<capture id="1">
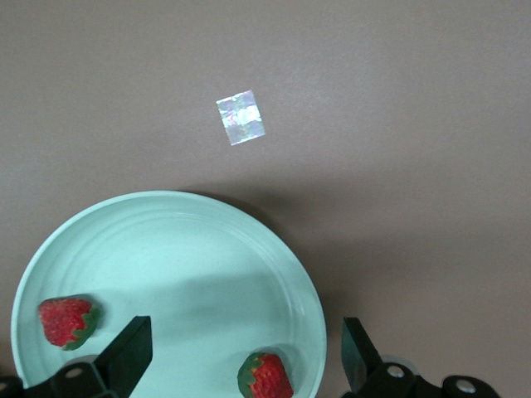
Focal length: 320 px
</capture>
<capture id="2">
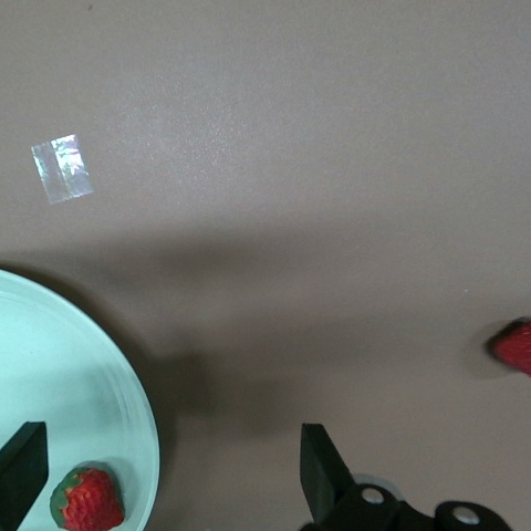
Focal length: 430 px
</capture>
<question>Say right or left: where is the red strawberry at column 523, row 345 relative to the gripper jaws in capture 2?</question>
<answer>Right</answer>
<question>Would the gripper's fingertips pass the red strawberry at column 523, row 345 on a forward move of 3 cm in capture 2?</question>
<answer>No</answer>
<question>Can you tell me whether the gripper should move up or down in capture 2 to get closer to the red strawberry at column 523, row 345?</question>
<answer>Up</answer>
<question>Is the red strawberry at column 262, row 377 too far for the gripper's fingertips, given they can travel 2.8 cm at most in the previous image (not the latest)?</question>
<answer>Yes</answer>
